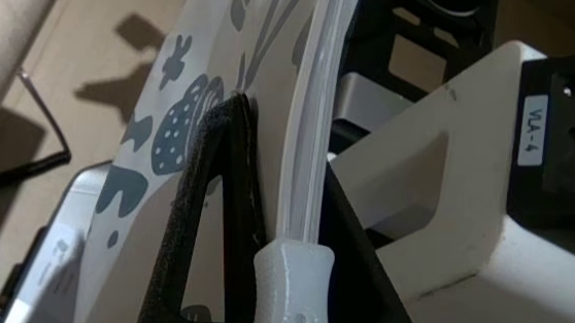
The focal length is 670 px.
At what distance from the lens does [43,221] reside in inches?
40.41

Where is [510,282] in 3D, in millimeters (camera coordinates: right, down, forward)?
(98, 54, 317)

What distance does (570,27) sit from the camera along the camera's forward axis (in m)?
1.914

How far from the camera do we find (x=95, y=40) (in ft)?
3.827

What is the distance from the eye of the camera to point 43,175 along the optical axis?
104.7 centimetres

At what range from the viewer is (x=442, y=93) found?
42.5 centimetres

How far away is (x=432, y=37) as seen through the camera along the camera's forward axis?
0.697 m

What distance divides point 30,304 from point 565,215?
60.7cm

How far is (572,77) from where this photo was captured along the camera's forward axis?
34.6cm

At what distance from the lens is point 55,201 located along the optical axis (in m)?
1.045

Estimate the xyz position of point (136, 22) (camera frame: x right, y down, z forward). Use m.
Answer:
(-0.288, -0.264, 1.227)

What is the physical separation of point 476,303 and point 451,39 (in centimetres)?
42.9

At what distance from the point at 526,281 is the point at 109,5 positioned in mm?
1049

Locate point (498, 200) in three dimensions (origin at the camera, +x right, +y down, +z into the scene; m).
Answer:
(0.095, 0.018, 0.324)

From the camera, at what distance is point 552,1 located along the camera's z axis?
6.103 ft
